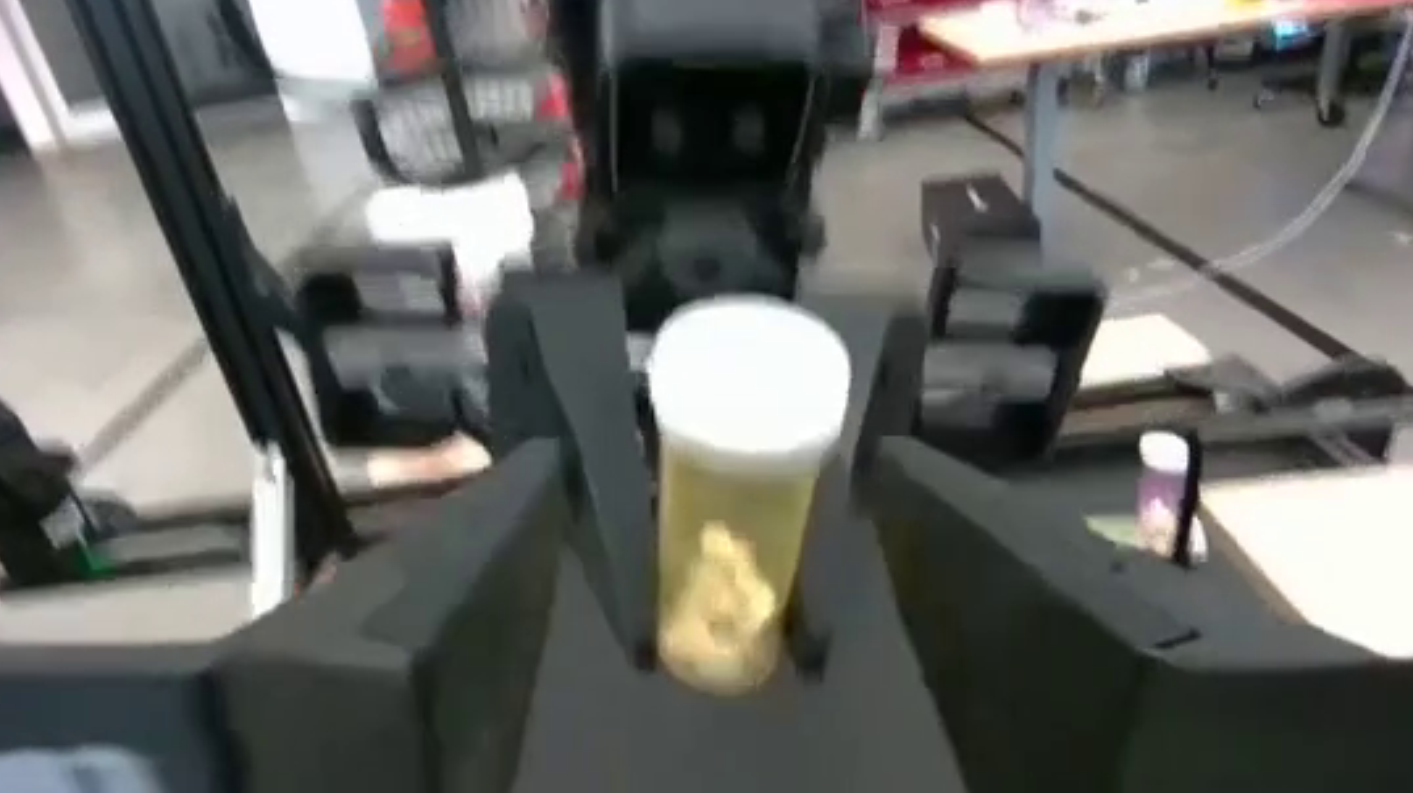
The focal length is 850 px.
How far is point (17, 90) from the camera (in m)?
4.953
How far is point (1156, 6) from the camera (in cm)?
236.3
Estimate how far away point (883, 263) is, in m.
2.985
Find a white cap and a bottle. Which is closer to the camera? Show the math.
White cap: pixel (749, 363), depth ≈ 11.8 cm
Bottle: pixel (1164, 450), depth ≈ 53.0 cm
Depths: 11.8 < 53.0
Closer: white cap
